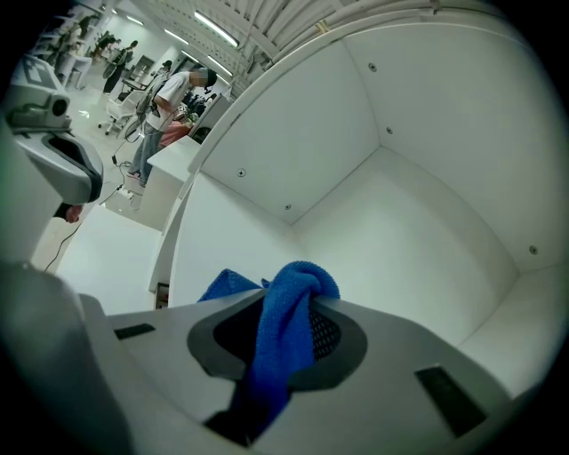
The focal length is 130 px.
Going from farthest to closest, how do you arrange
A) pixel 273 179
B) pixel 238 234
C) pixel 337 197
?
pixel 337 197 → pixel 273 179 → pixel 238 234

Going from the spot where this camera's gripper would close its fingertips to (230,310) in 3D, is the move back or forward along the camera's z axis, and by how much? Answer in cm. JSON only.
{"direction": "back", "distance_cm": 4.0}

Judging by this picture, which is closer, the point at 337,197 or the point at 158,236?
the point at 337,197

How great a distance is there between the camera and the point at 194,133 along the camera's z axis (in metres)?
1.587

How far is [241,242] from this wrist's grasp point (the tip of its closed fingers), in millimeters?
80

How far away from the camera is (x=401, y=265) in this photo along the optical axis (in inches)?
6.67

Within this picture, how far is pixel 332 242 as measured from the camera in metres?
0.265

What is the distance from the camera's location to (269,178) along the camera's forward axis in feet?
0.763

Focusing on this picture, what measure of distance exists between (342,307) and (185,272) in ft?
0.366

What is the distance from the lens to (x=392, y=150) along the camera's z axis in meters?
0.225

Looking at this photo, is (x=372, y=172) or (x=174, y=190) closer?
(x=372, y=172)

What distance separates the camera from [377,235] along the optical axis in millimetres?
211

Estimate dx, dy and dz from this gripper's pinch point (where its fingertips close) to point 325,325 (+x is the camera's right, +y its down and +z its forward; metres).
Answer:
(0.031, 0.005, -0.043)

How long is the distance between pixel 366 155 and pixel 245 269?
1.110ft

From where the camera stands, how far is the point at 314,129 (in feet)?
0.629

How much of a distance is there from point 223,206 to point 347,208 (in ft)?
0.777

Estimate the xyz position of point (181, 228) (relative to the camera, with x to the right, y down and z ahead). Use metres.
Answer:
(-0.096, 0.004, 0.109)

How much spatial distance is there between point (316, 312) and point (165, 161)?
4.581 ft

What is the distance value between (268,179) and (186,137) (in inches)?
77.02

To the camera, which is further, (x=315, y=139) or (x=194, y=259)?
(x=315, y=139)

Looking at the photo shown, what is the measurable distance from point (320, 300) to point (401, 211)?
0.749 feet

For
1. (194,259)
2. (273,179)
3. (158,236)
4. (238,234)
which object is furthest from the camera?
(158,236)

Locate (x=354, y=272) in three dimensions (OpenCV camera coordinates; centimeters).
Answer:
(12.7, 8.7, 21.6)

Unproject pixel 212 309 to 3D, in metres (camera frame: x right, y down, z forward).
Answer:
(-0.040, 0.049, 0.064)

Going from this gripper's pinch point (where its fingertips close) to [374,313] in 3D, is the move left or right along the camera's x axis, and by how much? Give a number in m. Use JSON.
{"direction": "right", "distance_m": 0.055}

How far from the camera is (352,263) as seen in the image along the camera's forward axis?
224mm

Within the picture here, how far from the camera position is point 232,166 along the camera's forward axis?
0.195 m
